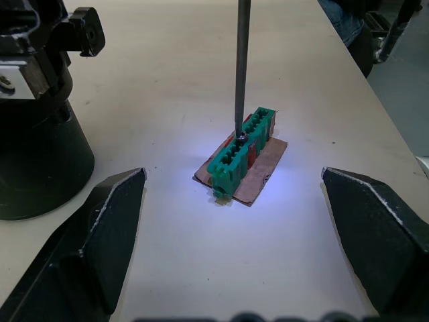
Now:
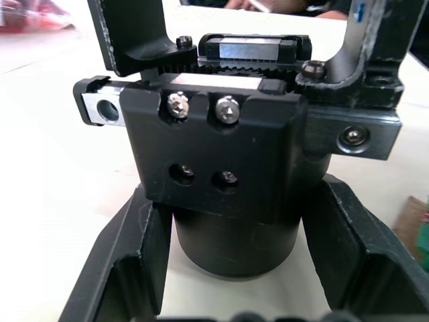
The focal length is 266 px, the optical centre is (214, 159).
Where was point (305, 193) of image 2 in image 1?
[35, 129]
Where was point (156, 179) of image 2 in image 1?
out of view
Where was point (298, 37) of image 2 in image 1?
out of view
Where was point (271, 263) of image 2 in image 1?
[61, 200]
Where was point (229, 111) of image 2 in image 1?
out of view
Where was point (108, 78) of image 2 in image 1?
out of view
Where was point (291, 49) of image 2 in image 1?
out of view
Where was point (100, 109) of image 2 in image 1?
out of view
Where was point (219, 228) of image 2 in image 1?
out of view
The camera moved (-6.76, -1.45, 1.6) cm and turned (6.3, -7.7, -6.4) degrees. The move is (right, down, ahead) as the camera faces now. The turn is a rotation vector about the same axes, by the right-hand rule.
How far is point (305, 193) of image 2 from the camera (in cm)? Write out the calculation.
Same point in image 1: (35, 129)
Lens distortion: small
With the camera's turn undone = (35, 129) rotated by (-6.3, 7.7, 6.4) degrees = (87, 143)
Disparity in x = 87 - 305 = -218 px
Pixels from centre = 87 - 214 = -127 px
Depth = (focal length * move right - pixels from centre * move ahead) / disparity = (266 * (-6.76) - (-127) * 1.6) / (-218) = (-1798.16 - (-203.2)) / (-218) = -1594.96 / (-218) = 7.3 cm
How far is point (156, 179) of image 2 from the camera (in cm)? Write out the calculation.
Same point in image 1: out of view, so can't triangulate
Estimated depth: about 6.3 cm
